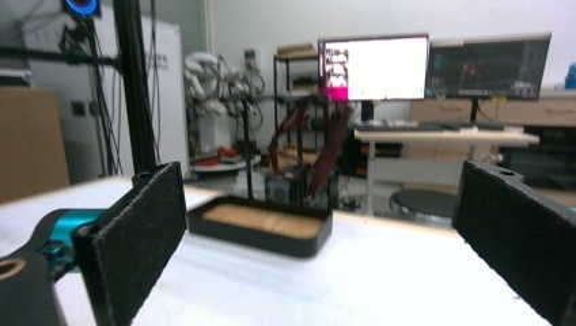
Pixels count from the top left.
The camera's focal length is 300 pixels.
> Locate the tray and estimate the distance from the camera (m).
(258, 237), 0.37 m
